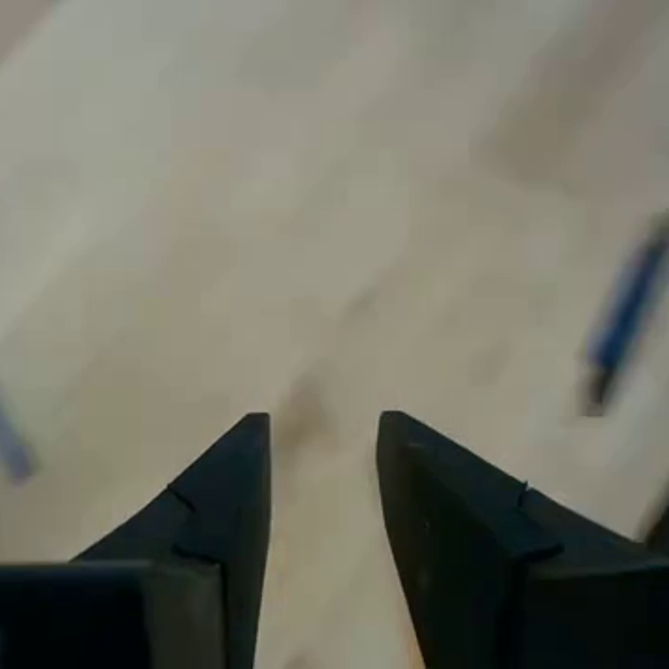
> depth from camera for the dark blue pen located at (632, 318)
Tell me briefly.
Estimated at 38.3 centimetres.
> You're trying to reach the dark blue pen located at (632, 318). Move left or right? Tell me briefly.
right
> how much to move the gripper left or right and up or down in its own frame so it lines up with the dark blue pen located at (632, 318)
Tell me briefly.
Move the gripper 22.4 centimetres right and 6.2 centimetres down.
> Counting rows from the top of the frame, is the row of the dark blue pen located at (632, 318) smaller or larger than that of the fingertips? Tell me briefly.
The row number is smaller for the dark blue pen located at (632, 318).
